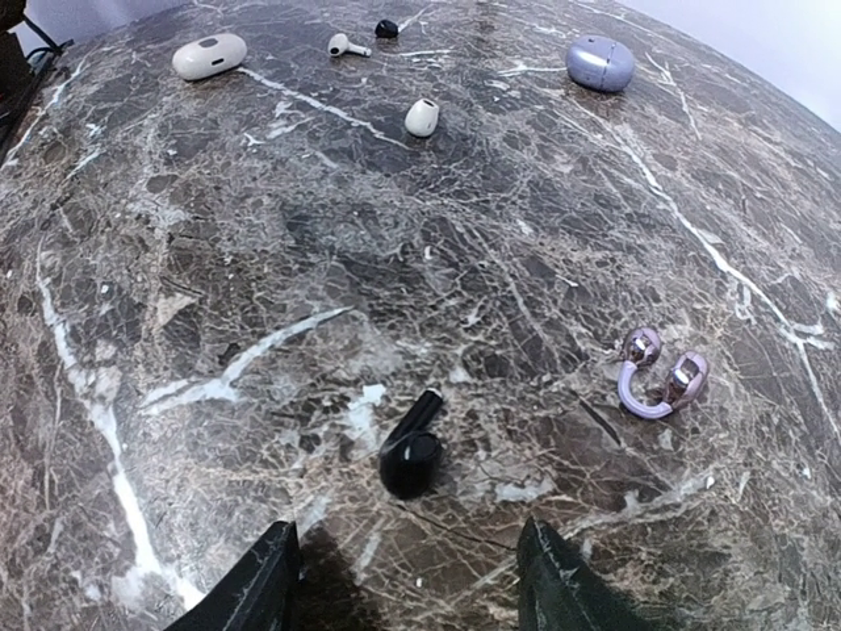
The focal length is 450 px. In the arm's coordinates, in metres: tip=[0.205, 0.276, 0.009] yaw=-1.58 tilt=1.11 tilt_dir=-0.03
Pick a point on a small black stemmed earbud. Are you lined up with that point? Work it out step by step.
Small black stemmed earbud: at (411, 454)
Where the gripper would land, going straight down: (408, 548)
Error right in the picture ~ 0.001 m
Error up in the picture ~ 0.020 m
Picture right, in the arm's axes = (cos(yaw), sin(yaw)) = (cos(-1.58), sin(-1.58)) = (-0.009, -1.000)
Picture up, in the arm's axes = (-sin(yaw), cos(yaw)) = (1.000, -0.009)
Move = error right * picture right + error up * picture up = 0.001 * (-0.009, -1.000) + 0.020 * (1.000, -0.009) = (0.020, -0.001) m
Goal = tip + move = (0.205, 0.276) + (0.020, -0.001) = (0.225, 0.275) m
Length of the move = sqrt(0.020**2 + (-0.001)**2) = 0.02002 m
Lined up (within 0.02 m)? 0.02002 >= 0.02, so no
